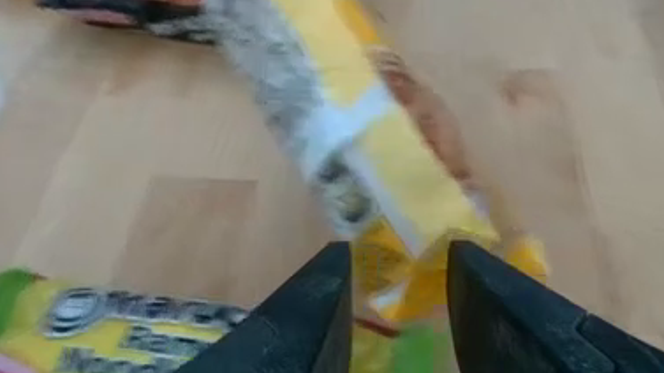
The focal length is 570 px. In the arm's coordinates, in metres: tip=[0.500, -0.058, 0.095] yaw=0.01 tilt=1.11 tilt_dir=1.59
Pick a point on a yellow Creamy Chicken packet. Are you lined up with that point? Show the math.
Yellow Creamy Chicken packet: at (361, 124)
Going straight down, the gripper lands at: (405, 286)
Gap right in the picture: about -0.008 m
Gap up in the picture: about 0.026 m
Picture right, in the arm's axes = (cos(yaw), sin(yaw)) = (cos(0.01), sin(0.01)) = (1.000, 0.010)
Picture up, in the arm's axes = (-sin(yaw), cos(yaw)) = (-0.010, 1.000)
Move = gap right * picture right + gap up * picture up = -0.008 * (1.000, 0.010) + 0.026 * (-0.010, 1.000) = (-0.008, 0.026) m
New position = tip + move = (0.500, -0.058) + (-0.008, 0.026) = (0.492, -0.032) m
Length of the move = sqrt((-0.008)^2 + 0.026^2) = 0.027 m
Lined up (within 0.02 m)? 0.027 >= 0.02, so no
